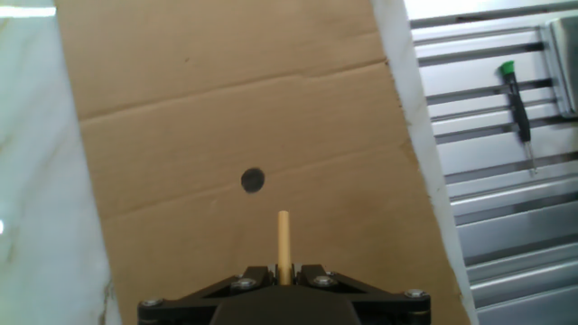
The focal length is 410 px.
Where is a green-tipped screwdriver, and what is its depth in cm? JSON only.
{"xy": [507, 69], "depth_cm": 41.2}
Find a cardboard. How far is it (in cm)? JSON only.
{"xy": [228, 86], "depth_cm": 37.4}
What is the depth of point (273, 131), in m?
0.37
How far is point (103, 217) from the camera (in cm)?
34.9
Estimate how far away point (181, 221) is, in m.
0.35
